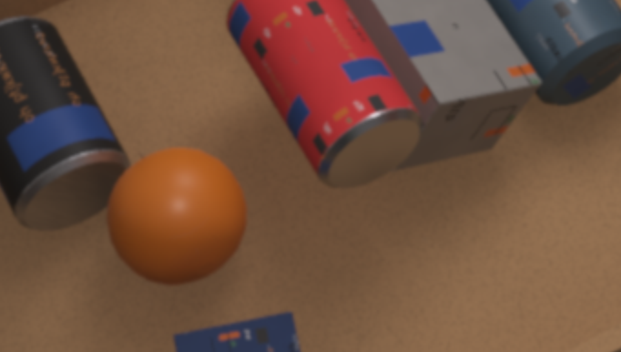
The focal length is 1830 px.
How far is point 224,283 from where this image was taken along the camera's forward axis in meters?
1.08

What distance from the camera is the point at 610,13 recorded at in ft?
3.53

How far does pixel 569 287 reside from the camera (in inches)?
42.17

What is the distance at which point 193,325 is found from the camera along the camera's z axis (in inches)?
42.02

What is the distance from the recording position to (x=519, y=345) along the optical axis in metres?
1.06
